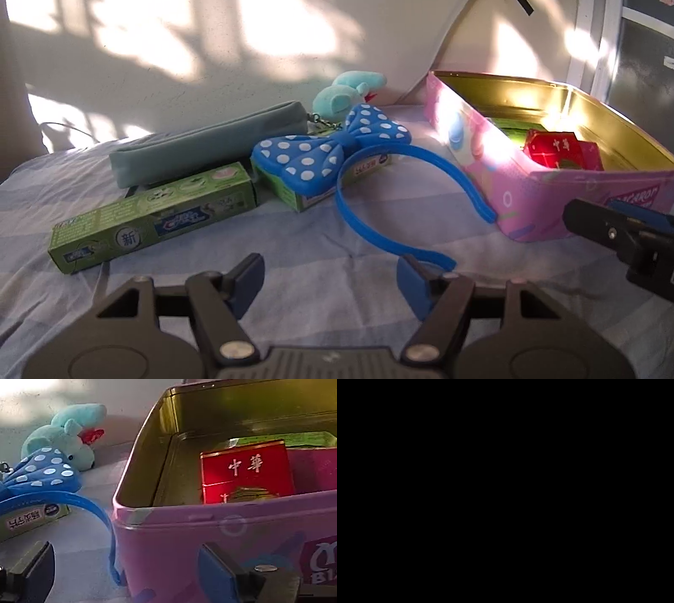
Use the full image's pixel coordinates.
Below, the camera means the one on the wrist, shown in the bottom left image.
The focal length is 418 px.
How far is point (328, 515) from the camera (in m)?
0.187
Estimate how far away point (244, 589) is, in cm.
9.6
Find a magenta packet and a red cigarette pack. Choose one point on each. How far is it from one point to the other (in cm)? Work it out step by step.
Magenta packet: at (329, 468), depth: about 25.6 cm
Red cigarette pack: at (247, 474), depth: about 24.9 cm
Difference across the image: about 6.1 cm
Depth difference = 25.6 - 24.9 = 0.7 cm
Total distance = sqrt(difference across the image^2 + depth difference^2) = sqrt(6.1^2 + 0.7^2) = 6.1 cm
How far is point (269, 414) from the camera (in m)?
0.481
